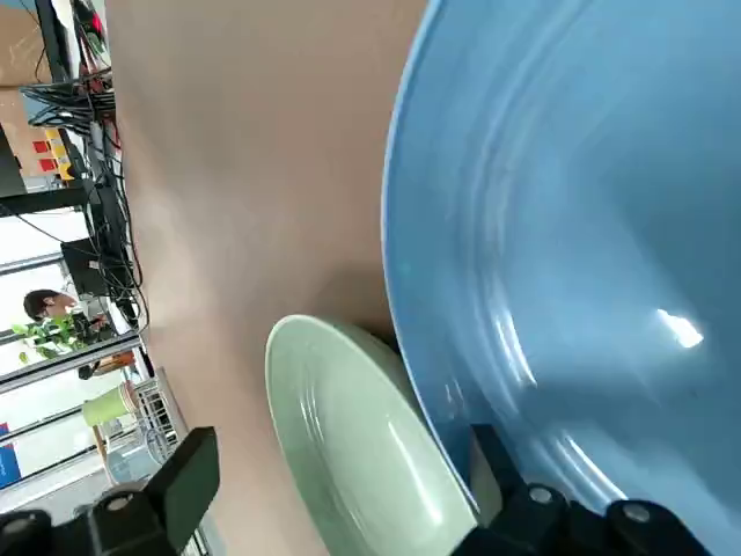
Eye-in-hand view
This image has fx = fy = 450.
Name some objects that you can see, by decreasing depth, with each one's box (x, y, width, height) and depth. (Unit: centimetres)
- black computer monitor: [61, 237, 47, 60], 102.0 cm
- green bowl: [266, 315, 211, 241], 26.8 cm

